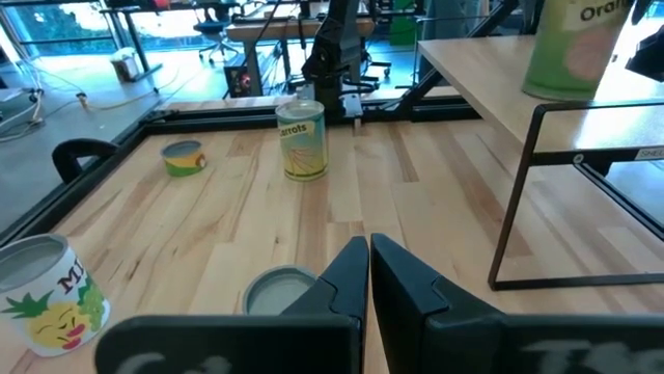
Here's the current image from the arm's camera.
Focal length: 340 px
> Figure out whether pixel [347, 136] or pixel [28, 92] is nearer the camera.
Pixel [347, 136].
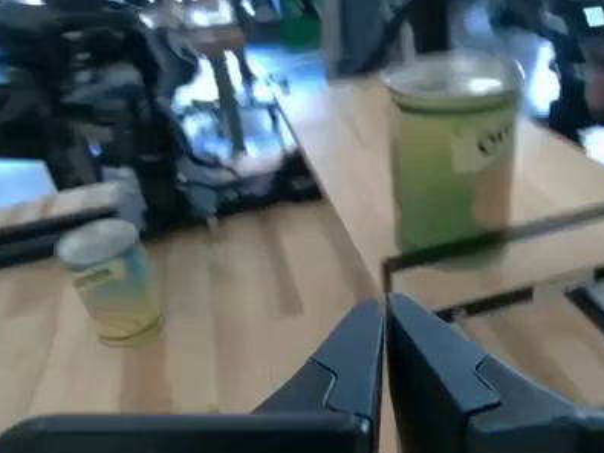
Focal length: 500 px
> Figure out whether pixel [476, 325] or pixel [217, 204] is nearer the camera.
Pixel [476, 325].
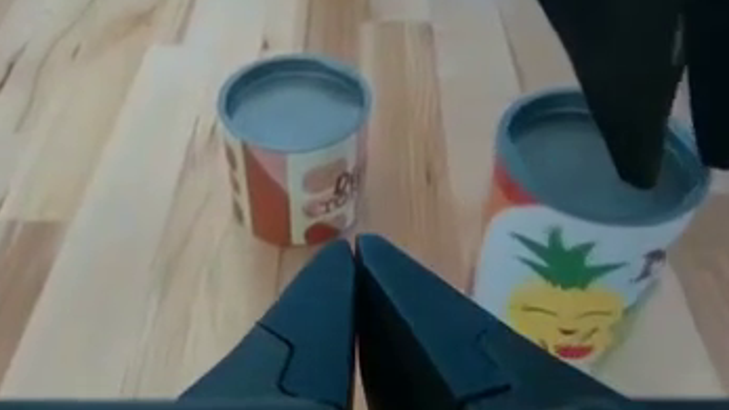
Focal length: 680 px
> Figure out whether pixel [538, 362] or pixel [36, 278] is nearer the camera.
Pixel [538, 362].
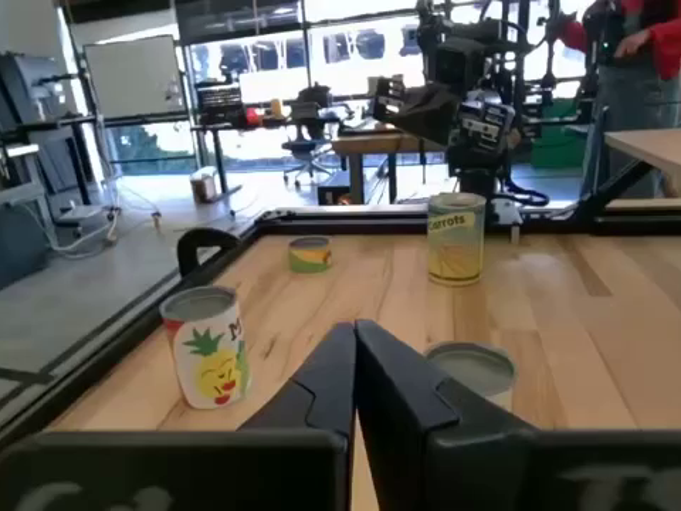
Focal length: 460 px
> Figure out whether pixel [90, 125] or pixel [352, 190] is nearer the camera.
Pixel [352, 190].
